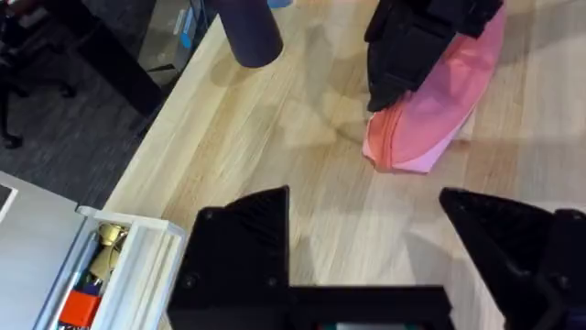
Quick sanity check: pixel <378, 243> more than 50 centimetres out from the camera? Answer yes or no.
No
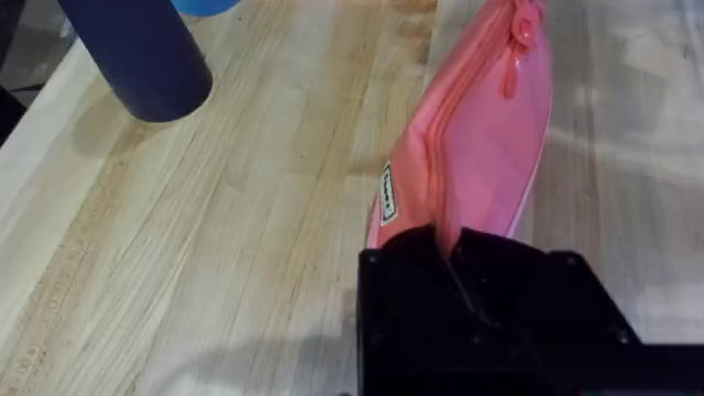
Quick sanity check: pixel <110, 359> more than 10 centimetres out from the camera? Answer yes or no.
Yes
